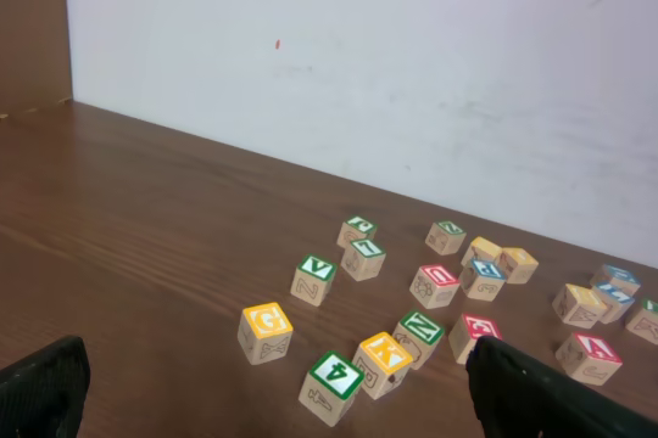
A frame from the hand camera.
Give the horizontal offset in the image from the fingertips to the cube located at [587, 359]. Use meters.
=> 0.261m right to line up with the cube located at [587, 359].
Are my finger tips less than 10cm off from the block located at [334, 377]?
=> Nope
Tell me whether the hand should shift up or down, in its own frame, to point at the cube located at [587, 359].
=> In the gripper frame, pointing straight at the cube located at [587, 359] requires the gripper to move down.
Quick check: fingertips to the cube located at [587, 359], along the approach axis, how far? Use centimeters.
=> 17.2cm.
